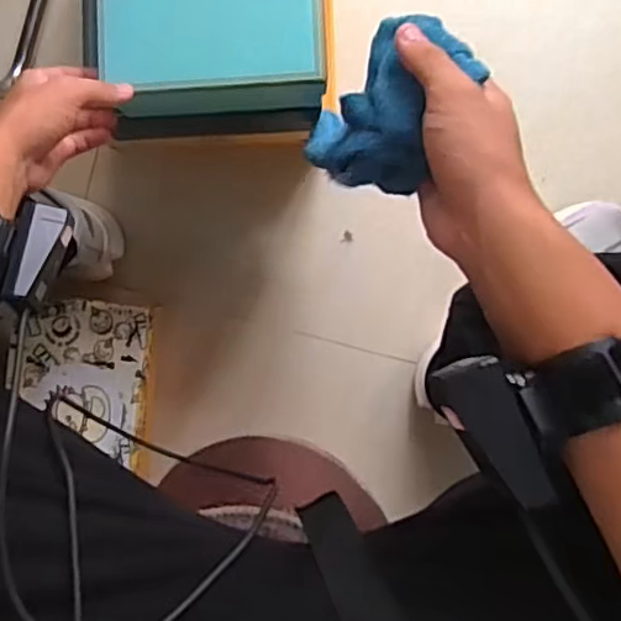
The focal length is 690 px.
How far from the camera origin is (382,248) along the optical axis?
848mm

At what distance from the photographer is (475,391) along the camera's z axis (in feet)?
1.216

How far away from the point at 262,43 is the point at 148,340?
0.367 meters

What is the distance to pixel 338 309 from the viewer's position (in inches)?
34.19

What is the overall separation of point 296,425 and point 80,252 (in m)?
0.338

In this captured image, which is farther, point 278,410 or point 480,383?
point 278,410

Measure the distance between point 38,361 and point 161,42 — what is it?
1.352ft

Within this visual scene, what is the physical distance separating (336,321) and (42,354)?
13.86 inches

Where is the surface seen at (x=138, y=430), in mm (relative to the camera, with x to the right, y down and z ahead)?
(-190, 125, 755)

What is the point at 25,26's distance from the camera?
31.33 inches

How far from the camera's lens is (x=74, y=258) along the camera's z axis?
72.9cm

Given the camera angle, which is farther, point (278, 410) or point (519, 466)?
point (278, 410)

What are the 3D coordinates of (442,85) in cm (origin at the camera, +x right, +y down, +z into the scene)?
(7.1, -12.6, 38.2)

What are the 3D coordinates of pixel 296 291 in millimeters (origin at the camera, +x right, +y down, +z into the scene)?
(-23, -29, 869)

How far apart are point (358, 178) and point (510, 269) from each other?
15.5cm

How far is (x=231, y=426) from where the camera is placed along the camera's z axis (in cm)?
88.3

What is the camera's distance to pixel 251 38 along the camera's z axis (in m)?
0.524

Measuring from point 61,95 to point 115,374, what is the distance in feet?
1.225

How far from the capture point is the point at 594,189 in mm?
867

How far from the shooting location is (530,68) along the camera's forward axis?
84.0 cm
